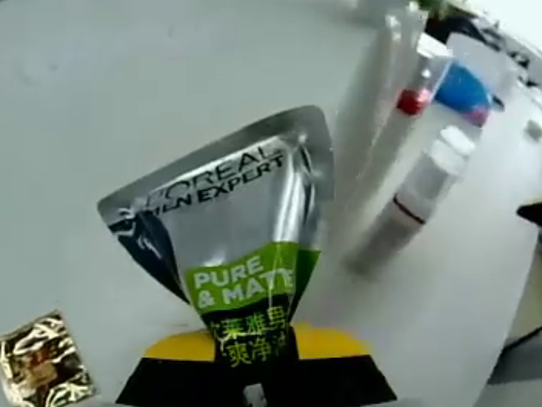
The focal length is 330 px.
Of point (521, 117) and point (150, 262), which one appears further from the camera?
point (521, 117)

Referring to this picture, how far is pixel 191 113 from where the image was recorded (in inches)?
13.40

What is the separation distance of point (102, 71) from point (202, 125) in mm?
178

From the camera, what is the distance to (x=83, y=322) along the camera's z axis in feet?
0.590

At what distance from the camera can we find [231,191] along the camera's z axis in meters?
0.089

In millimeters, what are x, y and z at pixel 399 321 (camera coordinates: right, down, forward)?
(104, 94, 235)

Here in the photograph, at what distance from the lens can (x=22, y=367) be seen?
14.5 centimetres

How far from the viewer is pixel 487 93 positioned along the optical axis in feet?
1.607

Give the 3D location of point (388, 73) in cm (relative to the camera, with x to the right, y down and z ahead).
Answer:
(6.0, -6.4, 14.8)

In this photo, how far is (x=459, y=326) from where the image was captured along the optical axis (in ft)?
0.794

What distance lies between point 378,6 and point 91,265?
90.6 centimetres

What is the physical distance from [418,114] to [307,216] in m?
0.159

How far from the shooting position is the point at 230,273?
8.9cm

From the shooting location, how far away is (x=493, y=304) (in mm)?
264

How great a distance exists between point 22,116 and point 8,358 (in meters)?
0.268

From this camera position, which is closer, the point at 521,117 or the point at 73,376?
the point at 73,376

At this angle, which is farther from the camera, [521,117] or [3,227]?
[521,117]

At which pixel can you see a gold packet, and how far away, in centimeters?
(43, 364), 15.2 centimeters
